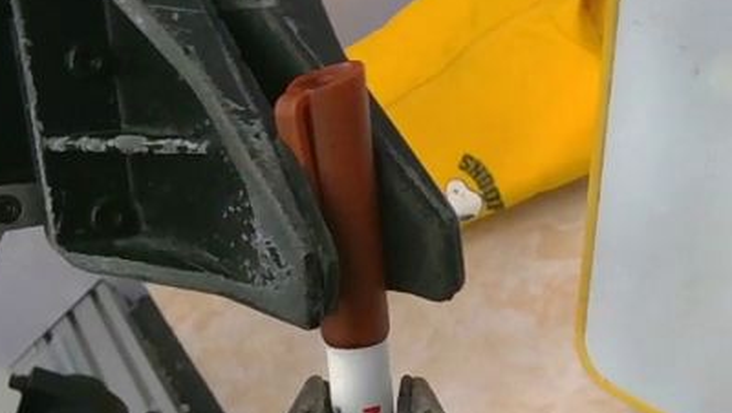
measured depth of the spot at (147, 322) ... 70 cm.
the spot at (330, 88) camera depth ... 11 cm.
farther object (the spot at (727, 105) | the spot at (462, 10)) ... The spot at (462, 10).
point-to-point distance the spot at (436, 156)–the spot at (330, 88) ... 44 cm.
the spot at (436, 156) depth estimate ... 55 cm.
the spot at (41, 152) distance to camera ... 15 cm.
depth reading for the spot at (59, 15) ... 15 cm.
